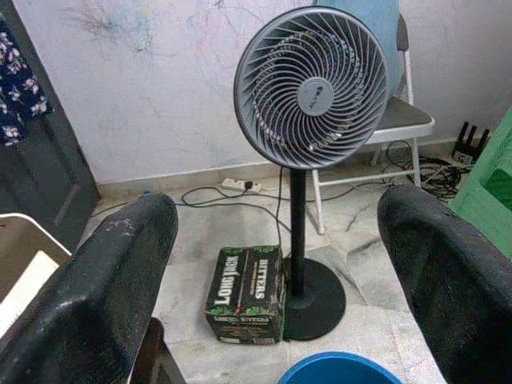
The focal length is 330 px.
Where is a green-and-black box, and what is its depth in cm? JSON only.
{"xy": [248, 291], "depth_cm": 85.5}
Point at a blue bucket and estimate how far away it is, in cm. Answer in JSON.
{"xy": [330, 367], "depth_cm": 62.9}
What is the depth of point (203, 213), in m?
1.31
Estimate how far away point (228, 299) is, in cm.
85.0
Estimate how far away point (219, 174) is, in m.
1.44
